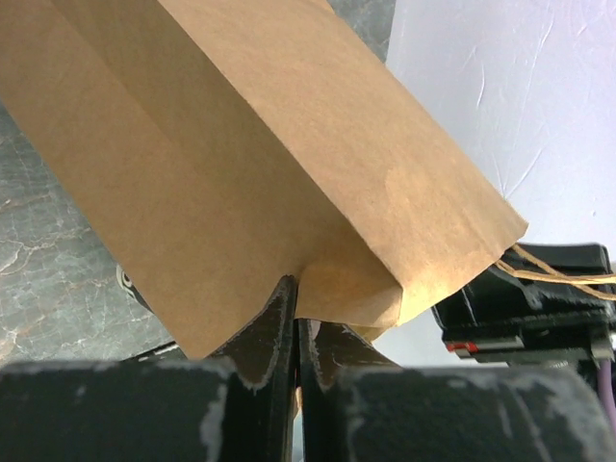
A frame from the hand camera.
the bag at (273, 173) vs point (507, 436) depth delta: 9.8 centimetres
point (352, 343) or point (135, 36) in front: Point (352, 343)
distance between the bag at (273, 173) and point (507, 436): 10.6 centimetres
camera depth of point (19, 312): 32.2 centimetres
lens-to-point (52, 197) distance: 32.3 centimetres
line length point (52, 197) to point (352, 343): 32.1 centimetres
